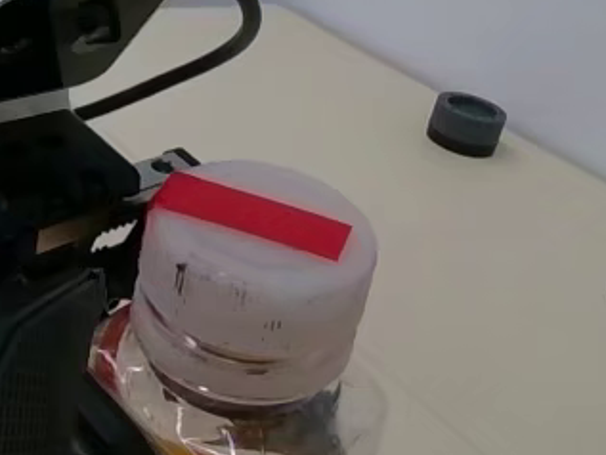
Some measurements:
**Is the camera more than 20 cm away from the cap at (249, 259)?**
no

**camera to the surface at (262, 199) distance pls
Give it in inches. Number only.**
4.7

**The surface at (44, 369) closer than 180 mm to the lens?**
yes

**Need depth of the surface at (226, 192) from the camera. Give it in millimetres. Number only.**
118

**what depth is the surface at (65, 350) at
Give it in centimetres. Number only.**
8.6

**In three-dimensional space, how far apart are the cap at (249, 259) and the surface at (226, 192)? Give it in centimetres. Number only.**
1.6

